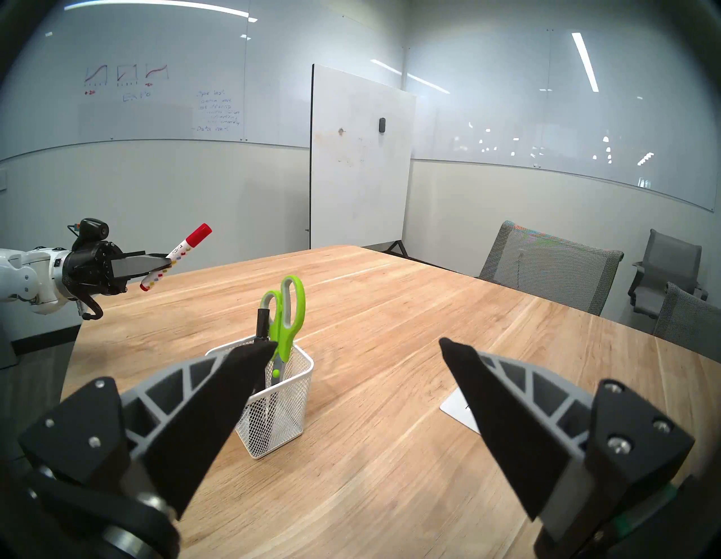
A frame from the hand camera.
(1) From the camera, how far is the lime-green scissors? In metres, please. Don't guess: give "skip" if it isn't shown.
Solution: 0.33 meters
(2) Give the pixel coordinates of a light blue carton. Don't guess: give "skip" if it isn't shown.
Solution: skip
